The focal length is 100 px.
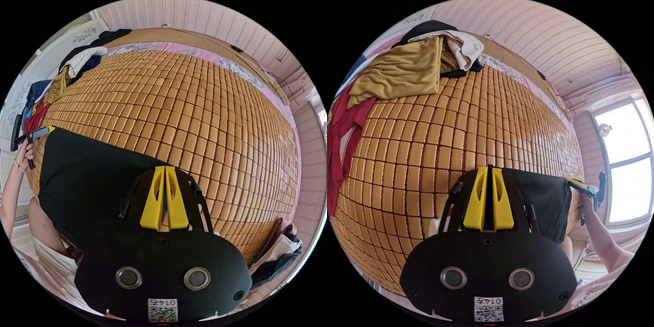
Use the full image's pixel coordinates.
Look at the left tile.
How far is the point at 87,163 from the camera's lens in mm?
155

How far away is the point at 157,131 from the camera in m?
0.165

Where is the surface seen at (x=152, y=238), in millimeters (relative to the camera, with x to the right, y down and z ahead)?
(-7, 41, 45)

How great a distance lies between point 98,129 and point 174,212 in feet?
0.710

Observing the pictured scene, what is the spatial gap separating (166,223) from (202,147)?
0.149 m

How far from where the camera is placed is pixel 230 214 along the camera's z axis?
150mm

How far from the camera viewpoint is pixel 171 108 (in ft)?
0.553

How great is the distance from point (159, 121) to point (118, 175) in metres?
0.123

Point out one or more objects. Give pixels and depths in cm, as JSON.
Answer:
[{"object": "black short-sleeve shirt", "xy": [91, 184], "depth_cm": 15.4}]

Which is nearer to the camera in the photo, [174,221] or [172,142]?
[174,221]

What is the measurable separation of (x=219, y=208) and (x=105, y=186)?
0.214 metres

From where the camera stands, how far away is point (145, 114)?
169mm

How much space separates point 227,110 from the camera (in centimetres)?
17.3

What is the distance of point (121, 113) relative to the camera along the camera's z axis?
0.565 ft

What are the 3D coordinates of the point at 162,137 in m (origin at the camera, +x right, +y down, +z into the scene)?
(-0.003, -0.051, 0.164)

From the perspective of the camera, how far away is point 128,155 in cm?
15.3

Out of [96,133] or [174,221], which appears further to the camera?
[96,133]
